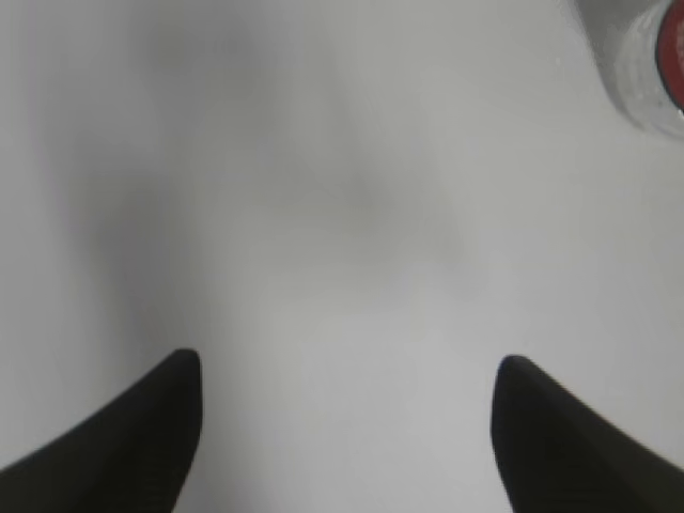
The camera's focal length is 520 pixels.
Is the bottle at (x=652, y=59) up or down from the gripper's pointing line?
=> up
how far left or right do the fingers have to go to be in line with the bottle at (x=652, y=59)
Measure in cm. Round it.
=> right 12 centimeters
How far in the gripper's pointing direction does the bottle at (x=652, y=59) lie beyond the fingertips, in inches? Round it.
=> approx. 5 inches
